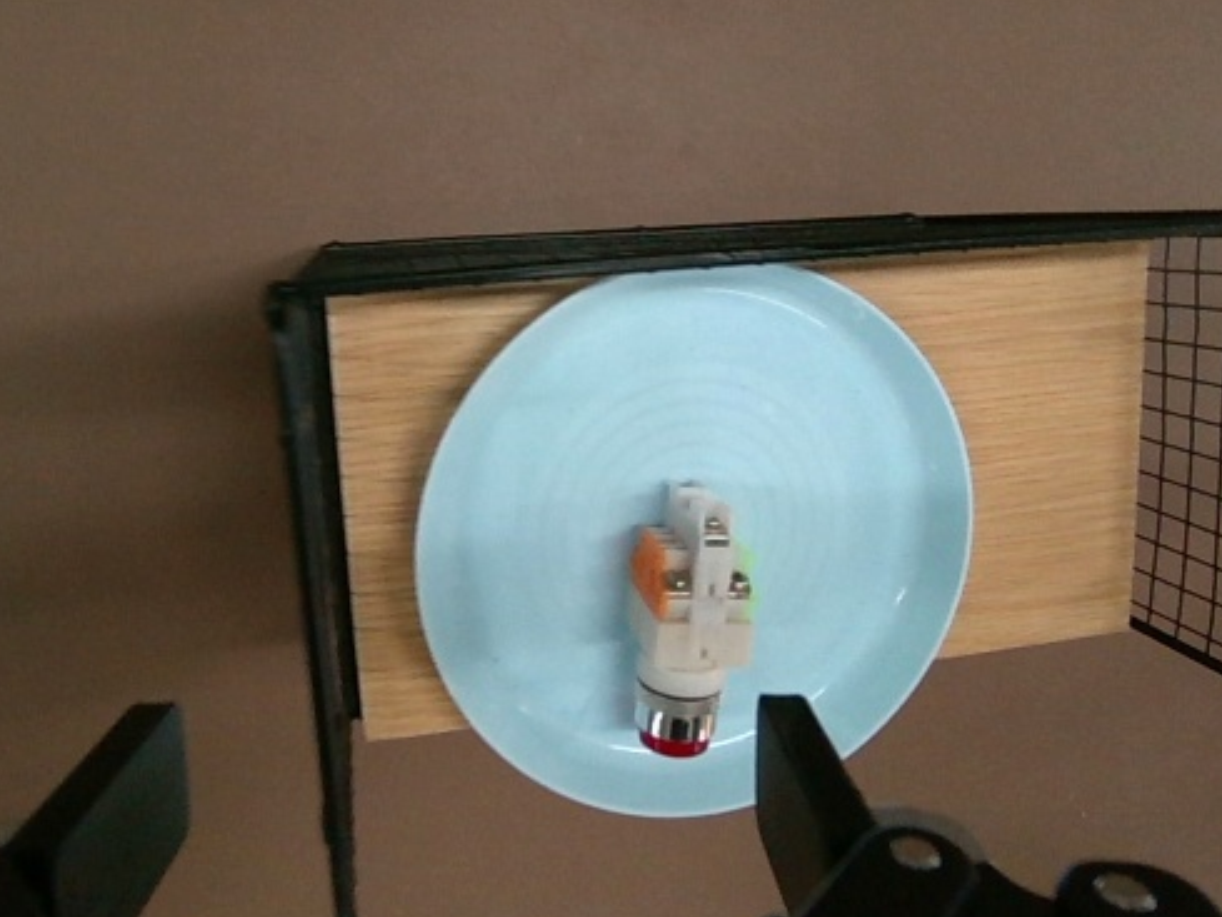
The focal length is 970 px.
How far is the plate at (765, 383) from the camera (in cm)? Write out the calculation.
True span ≈ 18.8 cm
Opposite edges: (415, 562), (971, 523)
Span in pixels = √((971 - 415)² + (562 - 523)²) = 557 px
Depth = focal length × true span / span in pixels = 970 × 18.8 / 557 = 32.7 cm
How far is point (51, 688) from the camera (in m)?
0.45
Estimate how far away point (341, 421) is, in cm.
29.7
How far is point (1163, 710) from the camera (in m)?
0.58
